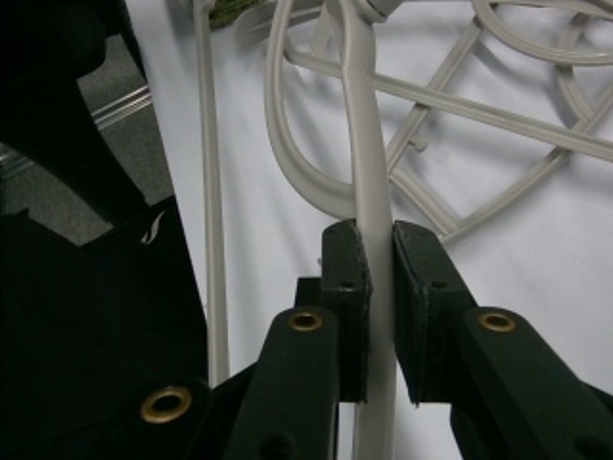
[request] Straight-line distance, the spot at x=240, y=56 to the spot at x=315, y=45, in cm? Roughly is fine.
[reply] 7 cm
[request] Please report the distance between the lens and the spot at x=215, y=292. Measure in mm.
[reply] 243 mm
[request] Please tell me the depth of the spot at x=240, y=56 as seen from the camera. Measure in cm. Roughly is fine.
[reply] 34 cm
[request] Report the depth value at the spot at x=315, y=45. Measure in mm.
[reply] 305 mm
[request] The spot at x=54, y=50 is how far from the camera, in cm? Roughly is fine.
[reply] 35 cm
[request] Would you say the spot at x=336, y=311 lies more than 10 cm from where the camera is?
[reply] no
